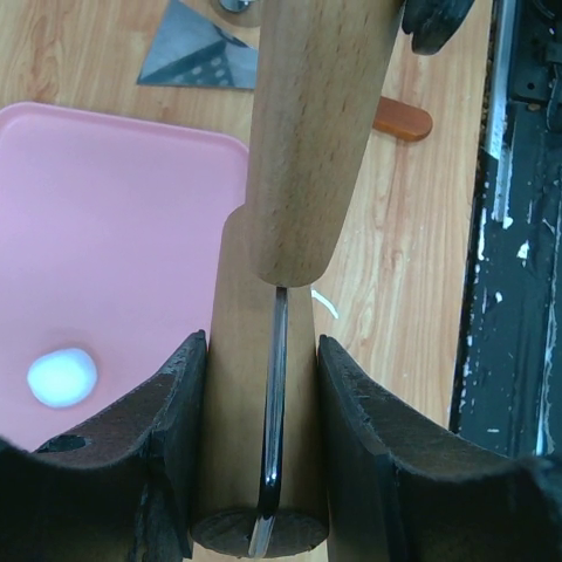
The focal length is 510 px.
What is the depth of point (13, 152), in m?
0.407
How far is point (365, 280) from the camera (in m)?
0.403
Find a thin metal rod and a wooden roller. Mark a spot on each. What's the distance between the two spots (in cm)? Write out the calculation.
Thin metal rod: at (268, 502), depth ~ 9.5 cm
Wooden roller: at (327, 38), depth ~ 7.6 cm
Offset in the image plane ~ 7.9 cm
Depth offset = 9.5 - 7.6 = 1.9 cm
Straight-line distance = sqrt(offset in the image plane**2 + depth offset**2) = sqrt(7.9**2 + 1.9**2) = 8.1 cm
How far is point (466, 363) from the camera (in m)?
0.398
